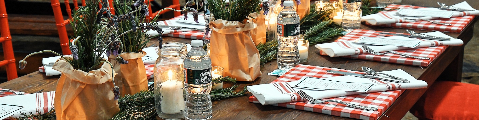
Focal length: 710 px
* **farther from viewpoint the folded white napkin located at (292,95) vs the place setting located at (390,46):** the place setting
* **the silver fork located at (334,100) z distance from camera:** 1.75 meters
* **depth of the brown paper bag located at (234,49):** 1.91 meters
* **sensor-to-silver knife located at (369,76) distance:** 1.95 meters
